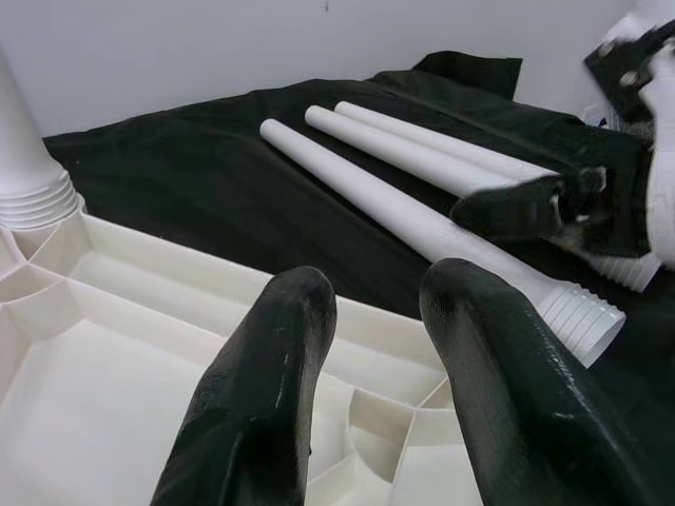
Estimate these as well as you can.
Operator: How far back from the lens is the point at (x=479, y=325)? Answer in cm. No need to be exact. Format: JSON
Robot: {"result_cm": 7}
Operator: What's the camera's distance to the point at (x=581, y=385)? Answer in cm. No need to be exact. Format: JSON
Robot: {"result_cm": 6}
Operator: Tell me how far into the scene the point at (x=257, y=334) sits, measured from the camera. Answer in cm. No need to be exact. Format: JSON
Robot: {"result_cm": 7}
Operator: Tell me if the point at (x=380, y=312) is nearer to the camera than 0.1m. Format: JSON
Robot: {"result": false}
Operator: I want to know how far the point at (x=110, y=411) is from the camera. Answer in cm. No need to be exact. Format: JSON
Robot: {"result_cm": 22}
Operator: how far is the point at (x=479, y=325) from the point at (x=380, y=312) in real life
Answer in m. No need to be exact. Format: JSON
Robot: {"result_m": 0.17}
